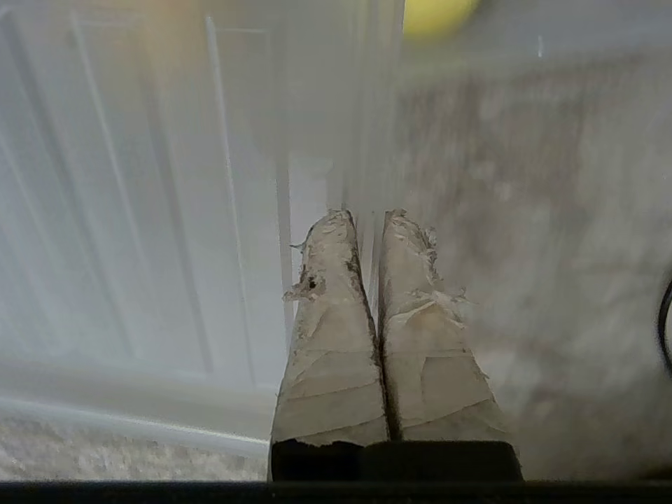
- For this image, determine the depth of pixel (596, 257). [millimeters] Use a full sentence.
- Measured from the camera, pixel (596, 257) is 320 mm away.
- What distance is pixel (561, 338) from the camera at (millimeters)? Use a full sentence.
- The camera sees pixel (561, 338) at a depth of 360 mm.
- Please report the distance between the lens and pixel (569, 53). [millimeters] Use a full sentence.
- Pixel (569, 53) is at a depth of 253 mm.
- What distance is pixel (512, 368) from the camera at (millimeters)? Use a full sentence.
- Pixel (512, 368) sits 380 mm from the camera.
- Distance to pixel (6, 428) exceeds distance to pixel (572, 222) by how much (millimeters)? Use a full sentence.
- The front-to-back separation from pixel (572, 222) back to pixel (6, 428) is 165 mm.
